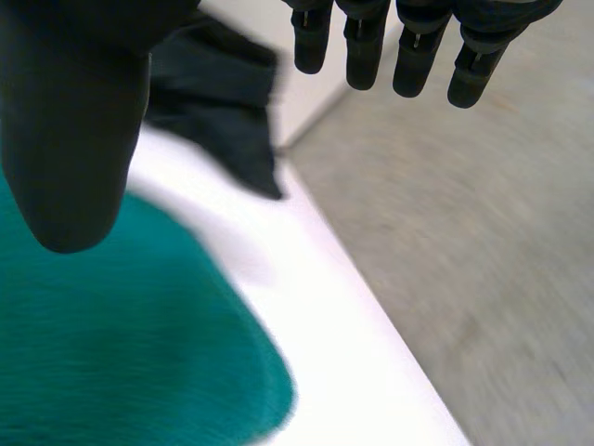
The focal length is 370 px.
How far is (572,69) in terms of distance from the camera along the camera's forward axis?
617 millimetres

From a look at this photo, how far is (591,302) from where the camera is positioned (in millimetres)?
516

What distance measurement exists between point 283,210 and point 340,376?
1.044 ft

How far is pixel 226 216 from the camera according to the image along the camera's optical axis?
0.448 m

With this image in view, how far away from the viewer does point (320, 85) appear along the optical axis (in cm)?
86.1

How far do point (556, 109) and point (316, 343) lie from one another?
0.573 m

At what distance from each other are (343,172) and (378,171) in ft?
0.278

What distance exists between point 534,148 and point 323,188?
42.1 centimetres

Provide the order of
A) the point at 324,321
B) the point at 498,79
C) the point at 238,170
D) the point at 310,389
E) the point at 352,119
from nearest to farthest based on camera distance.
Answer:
1. the point at 310,389
2. the point at 324,321
3. the point at 238,170
4. the point at 498,79
5. the point at 352,119

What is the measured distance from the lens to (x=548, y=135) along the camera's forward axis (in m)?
0.609

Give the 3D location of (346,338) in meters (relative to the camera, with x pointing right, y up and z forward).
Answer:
(0.067, -0.150, 0.461)

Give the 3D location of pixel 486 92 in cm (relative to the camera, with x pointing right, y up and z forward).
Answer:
(36.8, 24.3, 69.1)

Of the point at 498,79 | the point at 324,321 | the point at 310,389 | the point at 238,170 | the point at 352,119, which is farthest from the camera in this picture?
the point at 352,119

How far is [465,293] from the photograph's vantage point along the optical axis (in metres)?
0.617

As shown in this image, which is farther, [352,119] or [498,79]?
[352,119]

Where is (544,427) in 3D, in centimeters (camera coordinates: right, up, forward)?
(35.1, -29.1, 50.7)

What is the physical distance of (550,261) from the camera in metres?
0.558

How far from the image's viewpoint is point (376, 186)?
2.554ft

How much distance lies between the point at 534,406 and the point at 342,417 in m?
0.363

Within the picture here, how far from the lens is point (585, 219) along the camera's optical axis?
1.796 ft

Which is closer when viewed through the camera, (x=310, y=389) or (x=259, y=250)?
(x=310, y=389)

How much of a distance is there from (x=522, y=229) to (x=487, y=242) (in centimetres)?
5.5

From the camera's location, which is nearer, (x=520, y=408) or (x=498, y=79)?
(x=520, y=408)
